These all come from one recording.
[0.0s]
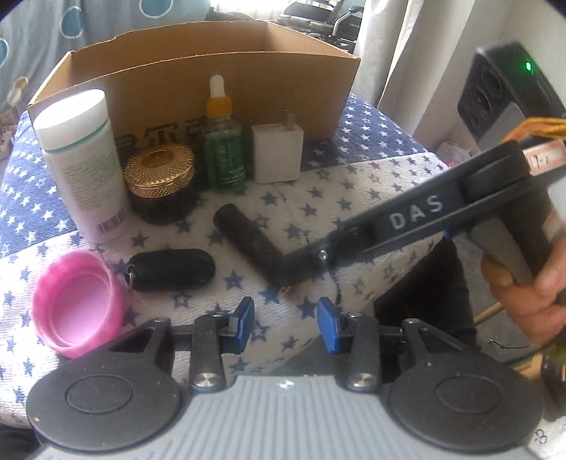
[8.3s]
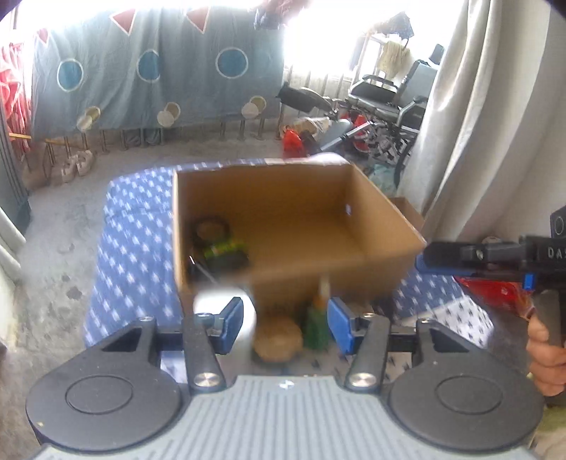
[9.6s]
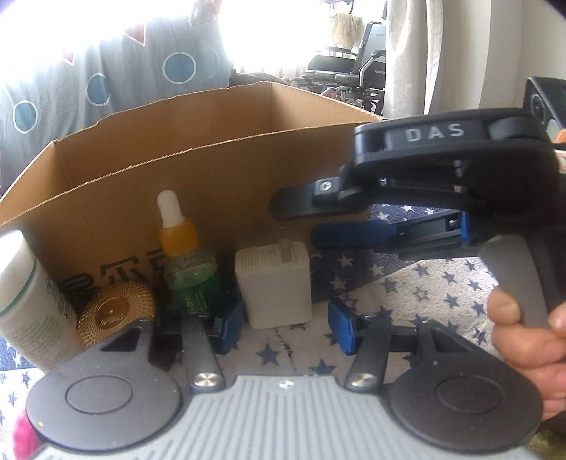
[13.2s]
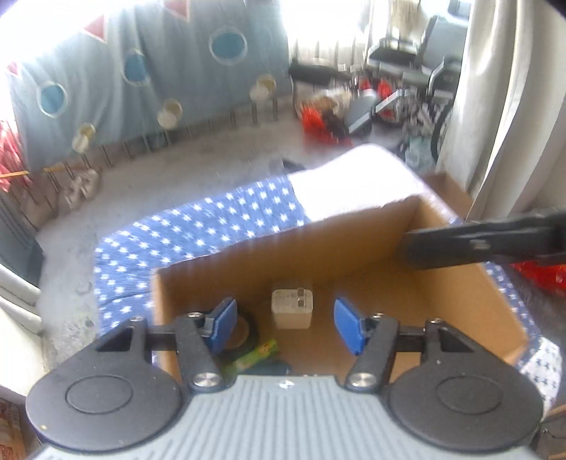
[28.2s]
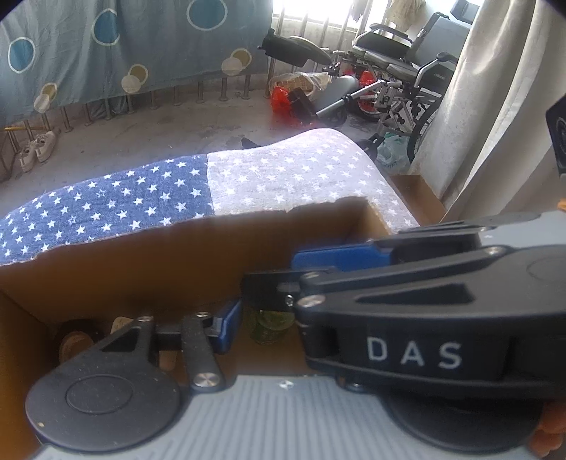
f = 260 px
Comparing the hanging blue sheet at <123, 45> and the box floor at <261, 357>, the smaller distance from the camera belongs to the box floor.
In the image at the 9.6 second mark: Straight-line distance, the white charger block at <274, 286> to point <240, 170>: 7.0cm.
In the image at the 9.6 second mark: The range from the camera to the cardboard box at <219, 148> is 13.5cm.
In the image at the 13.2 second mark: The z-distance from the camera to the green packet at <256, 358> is 27.1cm.
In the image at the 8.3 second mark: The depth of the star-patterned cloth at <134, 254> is 37.3cm.
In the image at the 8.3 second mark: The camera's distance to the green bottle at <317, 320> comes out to 28.8cm.
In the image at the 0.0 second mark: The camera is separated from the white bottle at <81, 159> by 11.9cm.
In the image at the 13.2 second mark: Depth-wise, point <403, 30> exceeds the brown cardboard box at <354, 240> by 105.5cm.
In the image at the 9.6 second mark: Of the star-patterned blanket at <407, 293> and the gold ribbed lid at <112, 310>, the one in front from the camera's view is the gold ribbed lid.
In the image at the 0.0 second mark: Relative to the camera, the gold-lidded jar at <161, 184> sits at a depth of 16.7cm.
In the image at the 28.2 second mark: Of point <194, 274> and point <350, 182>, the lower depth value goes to point <194, 274>.
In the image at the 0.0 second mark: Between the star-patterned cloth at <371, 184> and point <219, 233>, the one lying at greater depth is the star-patterned cloth at <371, 184>.
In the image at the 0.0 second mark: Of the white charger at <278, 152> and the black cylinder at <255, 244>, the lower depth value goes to the black cylinder.
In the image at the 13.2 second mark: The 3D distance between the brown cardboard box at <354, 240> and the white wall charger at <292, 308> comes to 10.9cm.
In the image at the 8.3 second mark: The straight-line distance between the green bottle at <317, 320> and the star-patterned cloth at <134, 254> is 29.7cm.
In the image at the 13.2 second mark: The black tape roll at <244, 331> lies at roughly 29.3cm from the camera.
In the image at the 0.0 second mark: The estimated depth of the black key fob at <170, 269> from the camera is 16.5cm.
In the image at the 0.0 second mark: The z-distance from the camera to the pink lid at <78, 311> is 13.8cm.
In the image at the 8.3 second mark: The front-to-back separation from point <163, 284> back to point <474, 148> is 55.8cm.
